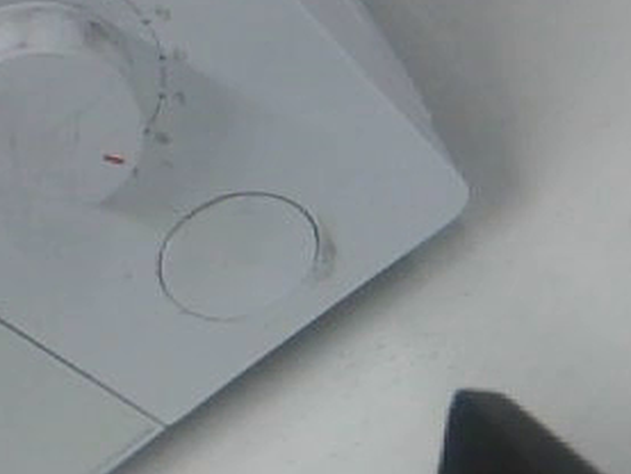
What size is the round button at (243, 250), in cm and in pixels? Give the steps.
Real size ≈ 3.5 cm
Endpoints: (176, 303), (300, 206)
Apparent size = √((300 - 176)² + (303 - 206)²) = 157 px
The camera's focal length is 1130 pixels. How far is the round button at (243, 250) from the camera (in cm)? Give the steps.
Depth = focal length × real size / apparent size = 1130 × 3.5 / 157 = 25.2 cm
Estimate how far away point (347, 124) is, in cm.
22.9
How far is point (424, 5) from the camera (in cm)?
33.0
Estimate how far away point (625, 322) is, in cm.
22.7
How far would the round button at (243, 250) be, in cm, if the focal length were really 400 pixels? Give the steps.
Depth = focal length × real size / apparent size = 400 × 3.5 / 157 = 8.9 cm
